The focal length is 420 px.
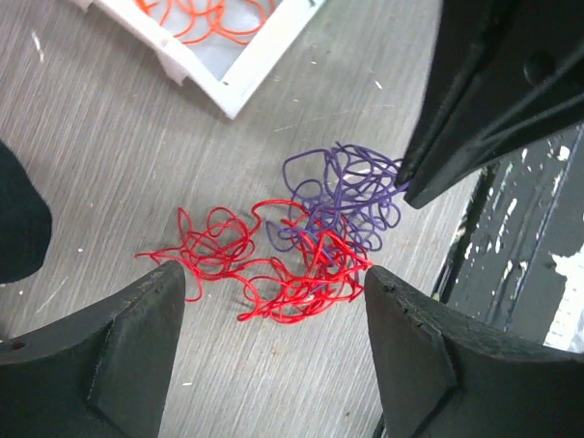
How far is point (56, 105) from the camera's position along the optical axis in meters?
0.316

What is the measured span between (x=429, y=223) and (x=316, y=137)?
12.4cm

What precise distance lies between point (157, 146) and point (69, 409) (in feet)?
0.937

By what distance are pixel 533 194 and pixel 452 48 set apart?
0.973 ft

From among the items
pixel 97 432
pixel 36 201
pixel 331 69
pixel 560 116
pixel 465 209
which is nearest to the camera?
pixel 97 432

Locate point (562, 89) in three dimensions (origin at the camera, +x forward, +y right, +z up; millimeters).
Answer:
(141, 90, 43)

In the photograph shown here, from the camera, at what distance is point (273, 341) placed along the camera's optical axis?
349 mm

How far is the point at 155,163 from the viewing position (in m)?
0.330

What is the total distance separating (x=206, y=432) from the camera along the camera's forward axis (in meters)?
0.344

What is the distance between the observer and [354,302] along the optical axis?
1.176 ft

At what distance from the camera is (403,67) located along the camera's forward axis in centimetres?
35.7

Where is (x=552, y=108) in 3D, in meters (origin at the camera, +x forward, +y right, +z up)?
(0.144, 0.089, 0.038)

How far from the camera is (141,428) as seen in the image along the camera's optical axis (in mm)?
102

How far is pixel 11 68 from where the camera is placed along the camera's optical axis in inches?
12.22

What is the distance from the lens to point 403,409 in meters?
0.103

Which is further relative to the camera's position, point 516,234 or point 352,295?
point 516,234

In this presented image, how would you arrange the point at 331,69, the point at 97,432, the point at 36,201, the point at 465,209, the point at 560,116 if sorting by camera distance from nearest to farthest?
the point at 97,432 < the point at 560,116 < the point at 36,201 < the point at 331,69 < the point at 465,209

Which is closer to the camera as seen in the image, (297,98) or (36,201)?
(36,201)

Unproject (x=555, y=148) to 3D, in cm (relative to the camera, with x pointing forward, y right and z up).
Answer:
(38.1, 23.7, 6.4)

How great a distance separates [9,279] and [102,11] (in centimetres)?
23.2

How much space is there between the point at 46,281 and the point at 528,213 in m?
0.413

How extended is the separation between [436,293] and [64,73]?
1.169ft

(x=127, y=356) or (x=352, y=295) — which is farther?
(x=352, y=295)
